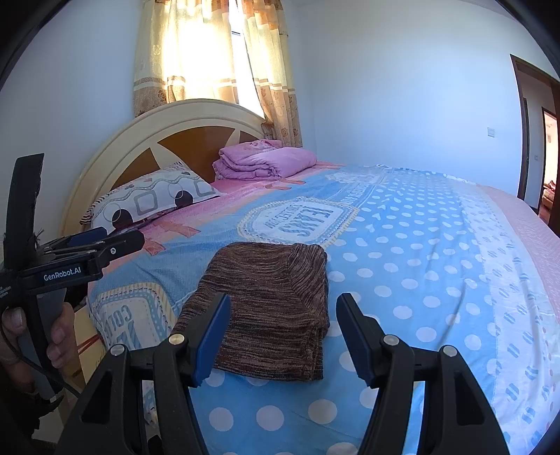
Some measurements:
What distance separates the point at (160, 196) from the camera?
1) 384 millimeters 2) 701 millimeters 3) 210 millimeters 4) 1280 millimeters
2
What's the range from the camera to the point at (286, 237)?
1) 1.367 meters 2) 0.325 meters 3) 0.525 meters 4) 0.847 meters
3
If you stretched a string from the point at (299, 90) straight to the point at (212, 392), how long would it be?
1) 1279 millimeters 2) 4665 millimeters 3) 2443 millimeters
3
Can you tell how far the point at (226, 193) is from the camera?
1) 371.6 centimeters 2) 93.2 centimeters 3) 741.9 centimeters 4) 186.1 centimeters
2
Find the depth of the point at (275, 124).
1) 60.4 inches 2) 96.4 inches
1
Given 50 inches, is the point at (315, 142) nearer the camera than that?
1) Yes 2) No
2
